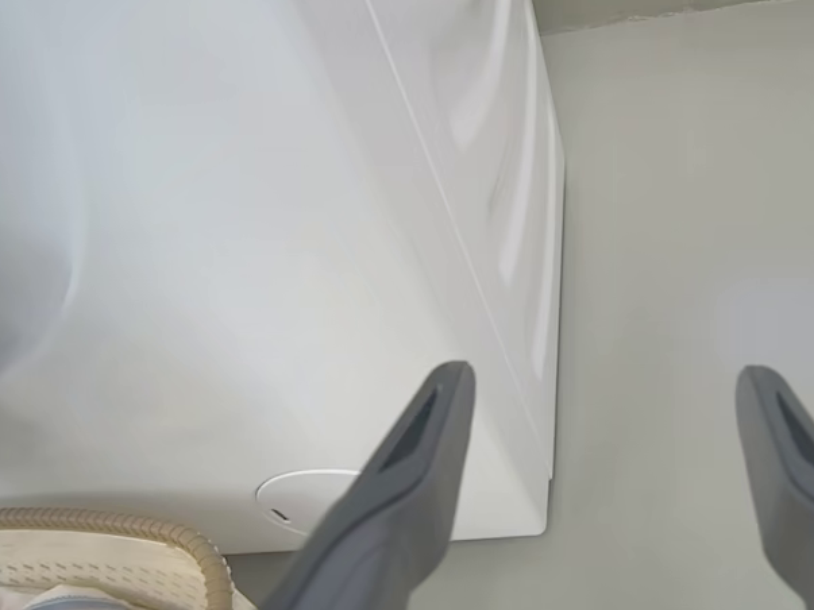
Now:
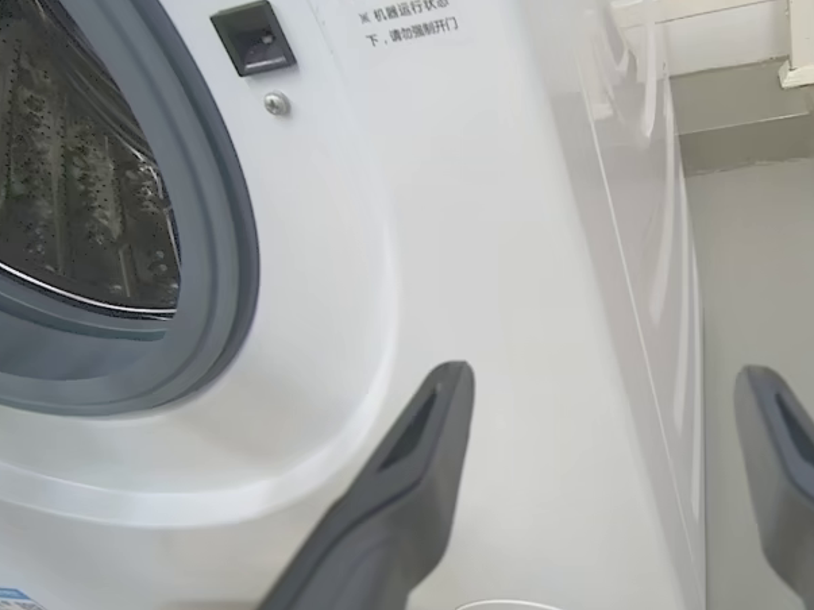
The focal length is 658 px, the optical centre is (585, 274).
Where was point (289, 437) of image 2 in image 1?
[7, 296]
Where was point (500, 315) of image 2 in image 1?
[200, 98]
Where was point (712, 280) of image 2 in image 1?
[576, 140]
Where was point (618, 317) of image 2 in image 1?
[371, 107]
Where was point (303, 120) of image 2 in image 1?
out of view
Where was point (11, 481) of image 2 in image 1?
out of view
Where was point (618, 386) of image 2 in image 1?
[379, 197]
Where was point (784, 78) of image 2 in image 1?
out of view
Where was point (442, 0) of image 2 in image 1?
out of view
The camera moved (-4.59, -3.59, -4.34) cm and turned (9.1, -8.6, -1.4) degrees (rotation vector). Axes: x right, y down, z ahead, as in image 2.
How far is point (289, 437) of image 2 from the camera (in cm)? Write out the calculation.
Match in image 1: (7, 296)
Lens distortion: too large to triangulate
Depth by eye ≈ 33.1 cm
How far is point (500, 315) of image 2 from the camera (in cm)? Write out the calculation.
Match in image 1: (200, 98)
Lens distortion: small
With the camera's turn undone = (200, 98) rotated by (-9.1, 8.6, 1.4) degrees = (334, 207)
Disparity in x = 334 − 500 = -166 px
Pixels from centre = 334 − 585 = -251 px
Depth = (focal length × move right − pixels from centre × move ahead) ÷ disparity = (658 × (-4.59) − (-251) × (-4.34)) ÷ (-166) = (-3020.22 − 1089.34) ÷ (-166) = -4109.56 ÷ (-166) = 24.8 cm
